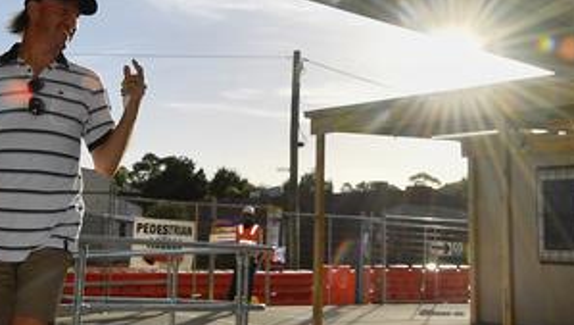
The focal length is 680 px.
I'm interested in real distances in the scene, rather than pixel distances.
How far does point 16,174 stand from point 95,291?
1160cm

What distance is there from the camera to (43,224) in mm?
2710

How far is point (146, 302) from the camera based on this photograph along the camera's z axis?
6.59 meters

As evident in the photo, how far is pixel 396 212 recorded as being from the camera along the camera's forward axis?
50928 millimetres

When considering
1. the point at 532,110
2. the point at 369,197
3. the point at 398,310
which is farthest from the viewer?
the point at 369,197

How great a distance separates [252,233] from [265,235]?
571 centimetres

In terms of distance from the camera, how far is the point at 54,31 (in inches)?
114

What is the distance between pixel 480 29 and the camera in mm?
13624

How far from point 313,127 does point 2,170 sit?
8532 millimetres

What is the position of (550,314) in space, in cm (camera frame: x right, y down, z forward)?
(436, 258, 1191)

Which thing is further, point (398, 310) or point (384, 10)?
point (398, 310)

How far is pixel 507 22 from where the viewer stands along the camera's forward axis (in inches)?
528

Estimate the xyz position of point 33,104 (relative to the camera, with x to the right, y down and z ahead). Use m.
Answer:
(-1.07, -0.25, 2.79)

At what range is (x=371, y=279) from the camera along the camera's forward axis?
59.3ft

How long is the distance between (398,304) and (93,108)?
15071mm

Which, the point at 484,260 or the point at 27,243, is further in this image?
the point at 484,260

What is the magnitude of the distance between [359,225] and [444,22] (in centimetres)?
658

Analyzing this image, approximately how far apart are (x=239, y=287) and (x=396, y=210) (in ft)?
149

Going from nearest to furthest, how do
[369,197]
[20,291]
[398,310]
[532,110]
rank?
[20,291]
[532,110]
[398,310]
[369,197]

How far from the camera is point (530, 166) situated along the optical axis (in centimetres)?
1246

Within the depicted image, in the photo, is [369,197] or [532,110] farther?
[369,197]

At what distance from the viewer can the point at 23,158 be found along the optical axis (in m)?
2.73

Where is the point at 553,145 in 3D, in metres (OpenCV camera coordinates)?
(4.36, -0.24, 12.04)
